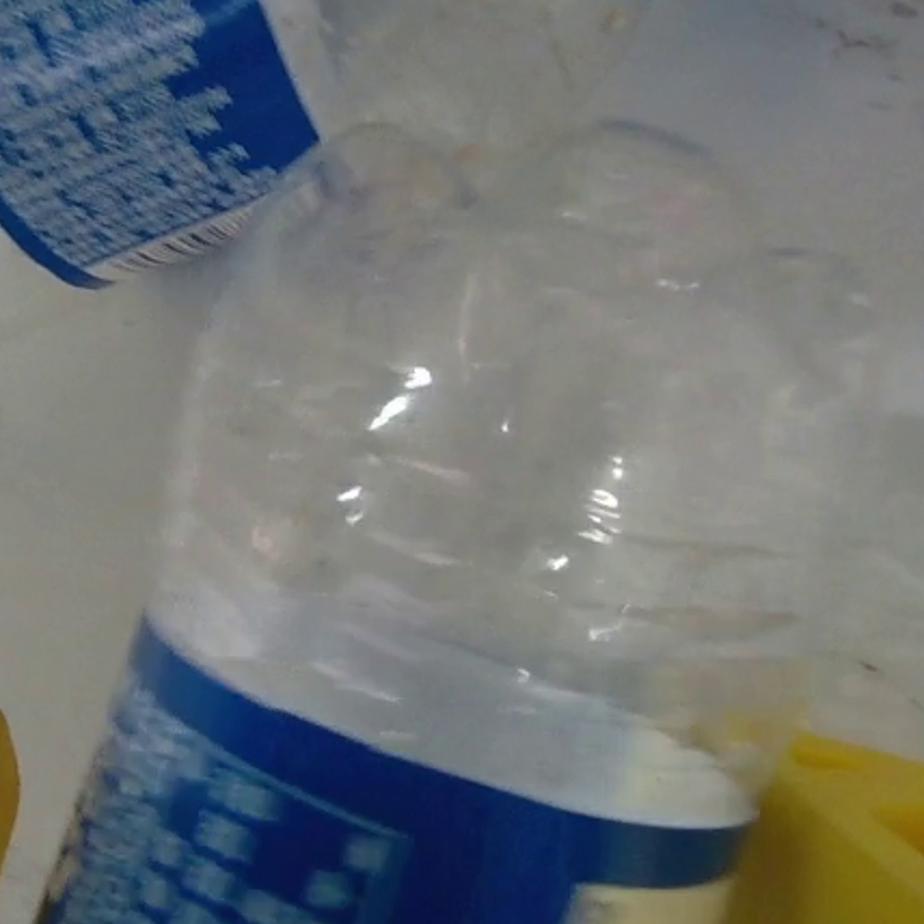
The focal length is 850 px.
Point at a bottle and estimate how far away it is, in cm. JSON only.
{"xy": [525, 435], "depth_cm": 10.7}
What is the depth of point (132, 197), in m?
0.099
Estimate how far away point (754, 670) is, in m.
0.098
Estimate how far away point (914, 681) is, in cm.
9.4
